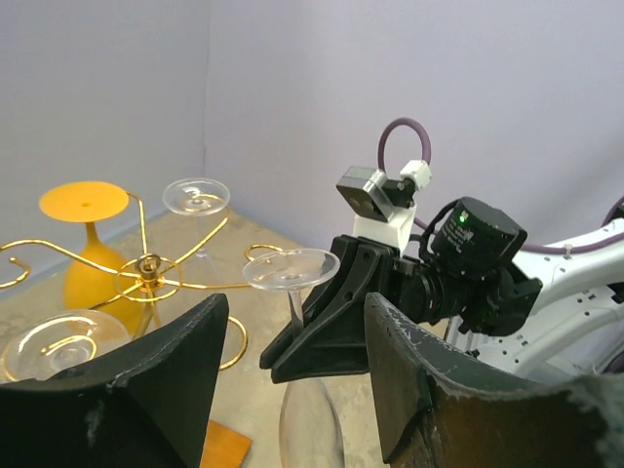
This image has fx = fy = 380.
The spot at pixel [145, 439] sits 7.4 cm from the camera.
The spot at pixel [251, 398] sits 60.0 cm from the camera.
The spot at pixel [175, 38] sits 77.8 cm from the camera.
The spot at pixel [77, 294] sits 39.4 cm from the camera.
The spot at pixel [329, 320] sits 28.1 cm from the camera.
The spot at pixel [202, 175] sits 105.6 cm from the camera.
